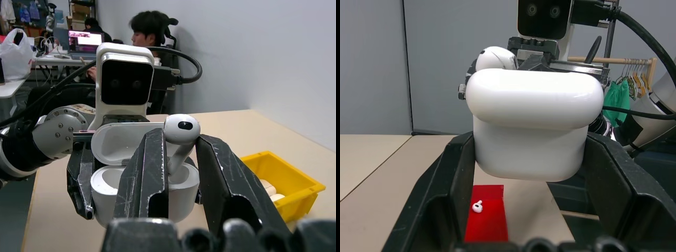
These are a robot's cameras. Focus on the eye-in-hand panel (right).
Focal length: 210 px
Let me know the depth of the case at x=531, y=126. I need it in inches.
It's roughly 3.1 in from the lens.
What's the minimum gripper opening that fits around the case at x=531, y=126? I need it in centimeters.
4.9 cm wide.
